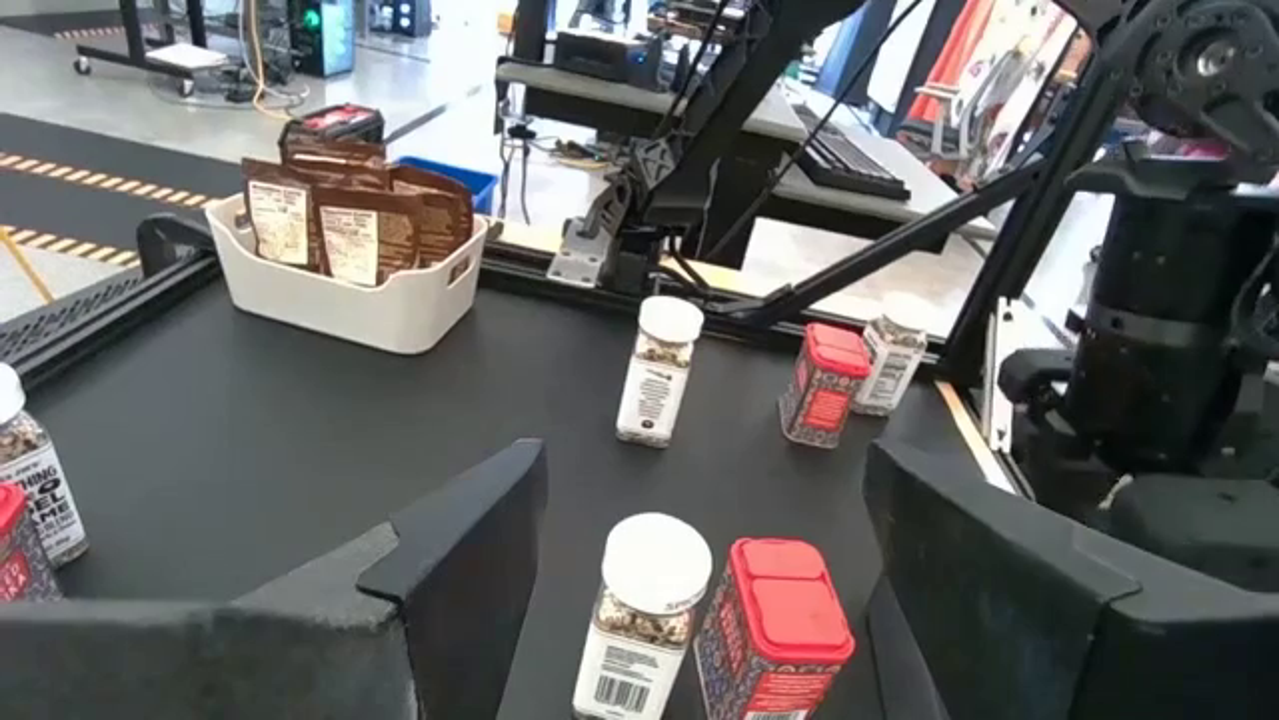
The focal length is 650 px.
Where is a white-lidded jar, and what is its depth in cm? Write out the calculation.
Location: (672, 319)
Edges: (644, 442), (675, 298)
Size in the image = sqrt((675 - 644)^2 + (442 - 298)^2) = 147 px
True size: about 11.1 cm
Depth = focal length * true size / size in the image = 650 * 11.1 / 147 = 49.1 cm
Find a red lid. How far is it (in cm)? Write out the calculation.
Location: (796, 623)
Edges: (774, 538), (809, 663)
Size in the image = sqrt((809 - 774)^2 + (663 - 538)^2) = 130 px
True size: about 6.2 cm
Depth = focal length * true size / size in the image = 650 * 6.2 / 130 = 31.0 cm
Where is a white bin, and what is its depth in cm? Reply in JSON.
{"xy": [396, 317], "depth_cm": 50.9}
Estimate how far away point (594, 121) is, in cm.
95.0
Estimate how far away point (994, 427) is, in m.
0.607
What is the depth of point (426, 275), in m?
0.499
